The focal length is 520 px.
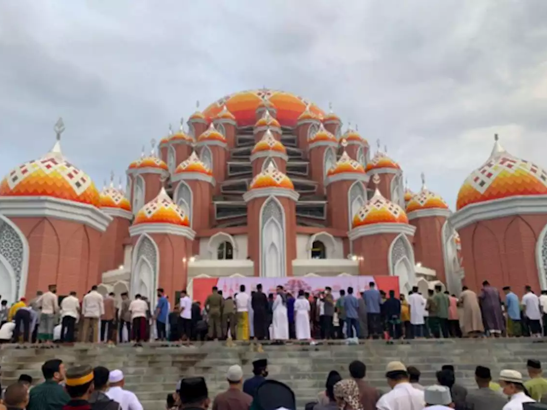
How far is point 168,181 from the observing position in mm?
31196

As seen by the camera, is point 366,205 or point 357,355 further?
point 366,205

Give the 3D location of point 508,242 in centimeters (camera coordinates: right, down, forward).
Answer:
(740, 118, 1644)

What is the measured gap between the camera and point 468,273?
17.4m

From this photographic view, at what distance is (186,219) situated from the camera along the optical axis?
2336 centimetres

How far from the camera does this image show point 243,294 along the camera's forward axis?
1251 cm

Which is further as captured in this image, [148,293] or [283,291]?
[148,293]

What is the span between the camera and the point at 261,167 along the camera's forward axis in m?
28.9

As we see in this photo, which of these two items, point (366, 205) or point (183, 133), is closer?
point (366, 205)

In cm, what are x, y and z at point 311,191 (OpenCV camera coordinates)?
(227, -81, 3086)

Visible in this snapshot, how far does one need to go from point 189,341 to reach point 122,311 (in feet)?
6.09

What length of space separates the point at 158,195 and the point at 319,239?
8.32 metres

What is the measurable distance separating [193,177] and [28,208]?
41.6 ft

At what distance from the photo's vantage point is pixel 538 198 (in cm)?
1639

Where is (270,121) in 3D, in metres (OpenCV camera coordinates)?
(-0.20, -5.19, 32.16)

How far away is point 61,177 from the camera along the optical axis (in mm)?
16300

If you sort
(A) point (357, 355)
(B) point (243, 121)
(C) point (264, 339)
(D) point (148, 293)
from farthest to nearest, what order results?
(B) point (243, 121)
(D) point (148, 293)
(C) point (264, 339)
(A) point (357, 355)

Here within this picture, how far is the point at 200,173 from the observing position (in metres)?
28.0

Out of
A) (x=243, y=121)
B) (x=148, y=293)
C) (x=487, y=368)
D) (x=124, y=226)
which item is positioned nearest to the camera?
(x=487, y=368)

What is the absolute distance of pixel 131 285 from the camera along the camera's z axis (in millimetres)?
21715

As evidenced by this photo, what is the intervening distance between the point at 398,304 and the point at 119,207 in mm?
19926

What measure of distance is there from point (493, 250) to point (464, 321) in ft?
18.4

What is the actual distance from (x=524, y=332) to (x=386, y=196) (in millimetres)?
18251
